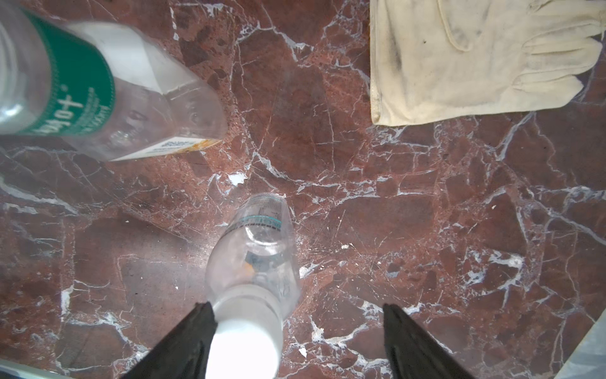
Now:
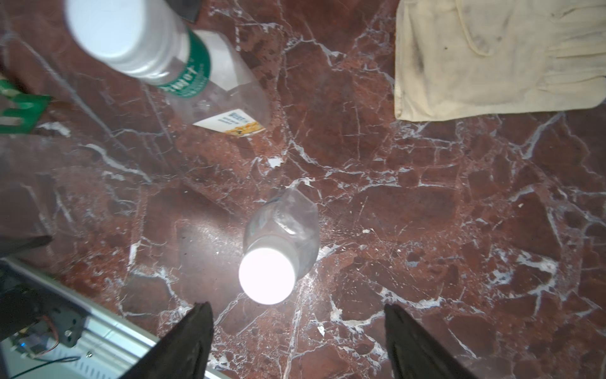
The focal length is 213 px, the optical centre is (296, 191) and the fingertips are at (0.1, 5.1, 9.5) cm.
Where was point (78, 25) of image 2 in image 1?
out of view
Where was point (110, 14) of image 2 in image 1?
out of view
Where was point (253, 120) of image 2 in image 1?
[202, 139]
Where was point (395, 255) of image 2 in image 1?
[375, 268]
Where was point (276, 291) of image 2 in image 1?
out of view
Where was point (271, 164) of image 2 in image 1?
[233, 181]
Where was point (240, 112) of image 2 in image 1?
[178, 139]
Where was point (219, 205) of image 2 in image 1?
[172, 234]
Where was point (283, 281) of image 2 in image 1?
out of view
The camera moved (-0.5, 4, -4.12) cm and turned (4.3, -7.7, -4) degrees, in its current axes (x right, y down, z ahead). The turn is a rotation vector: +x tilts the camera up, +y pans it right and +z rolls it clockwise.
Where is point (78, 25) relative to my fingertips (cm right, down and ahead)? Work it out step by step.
Match in image 1: out of view, so can't triangulate
Estimated depth: about 9.6 cm
Right of the camera: about -9.8 cm
Down from the camera: about -7.0 cm
Offset = (right, down, depth) - fingertips = (-9.8, -7.0, 9.6) - (0.1, 5.1, 9.5) = (-9.9, -12.1, 0.1) cm
Is that point where the fingertips would close? no
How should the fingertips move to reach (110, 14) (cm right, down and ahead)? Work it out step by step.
Match in image 1: out of view, so can't triangulate
Estimated depth: about 9.3 cm
Right of the camera: about -8.1 cm
Down from the camera: about -7.2 cm
Offset = (right, down, depth) - fingertips = (-8.1, -7.2, 9.3) - (0.1, 5.1, 9.5) = (-8.2, -12.3, -0.2) cm
Is that point where the fingertips would close? no
